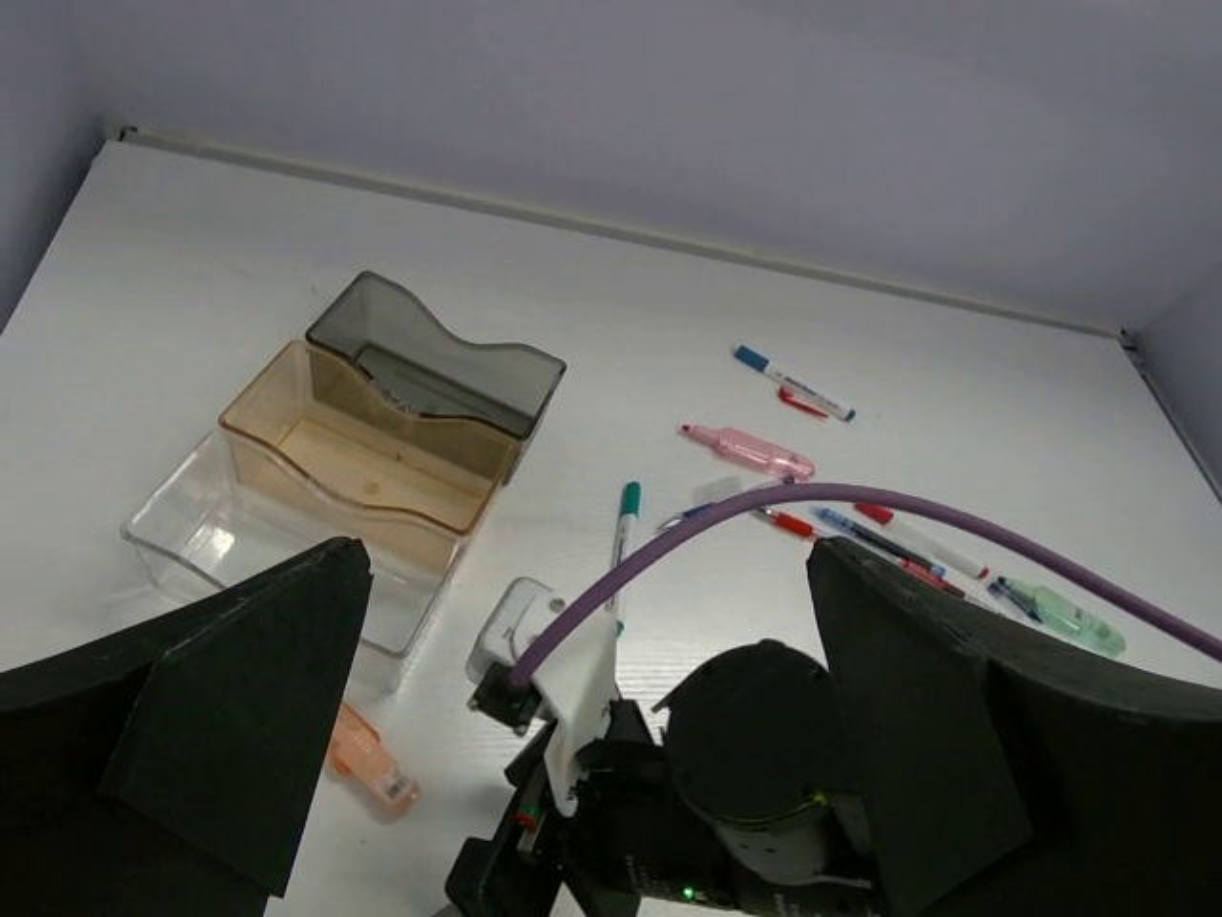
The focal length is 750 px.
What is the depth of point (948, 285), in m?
0.863
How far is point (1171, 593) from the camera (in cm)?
67.4
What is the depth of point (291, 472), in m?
0.431
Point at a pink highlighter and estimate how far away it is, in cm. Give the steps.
Pixel: (732, 444)
Edge pixels: (680, 428), (812, 472)
Size in pixels = sqrt((812 - 680)**2 + (472 - 428)**2) = 139 px
Actual size ~ 11.7 cm
Depth = focal length * actual size / size in pixels = 750 * 11.7 / 139 = 63.1 cm
